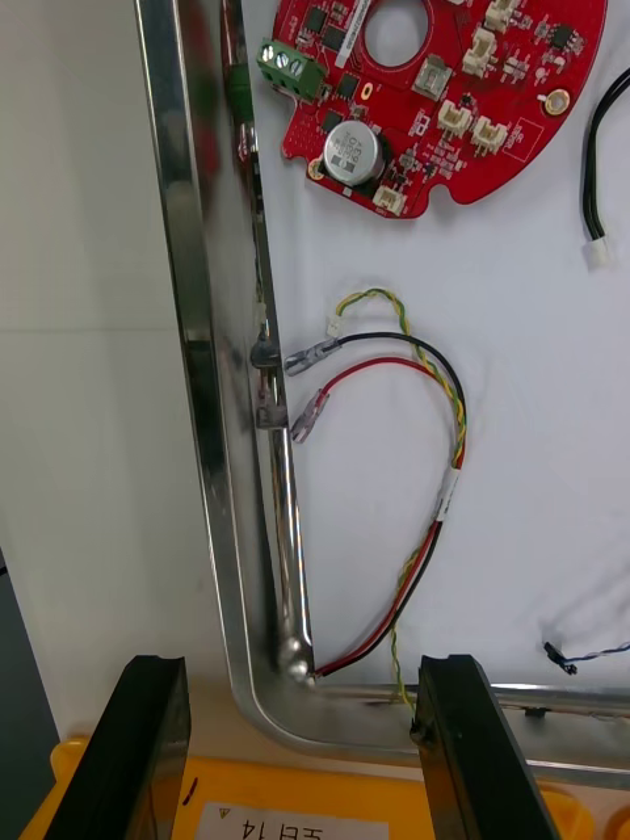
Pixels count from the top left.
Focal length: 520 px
**Question:** What's your best estimate of how long the green terminal block at pixel (276, 62) is, in cm? Reply in plain English.
**Answer:** I make the green terminal block at pixel (276, 62) about 1.9 centimetres.

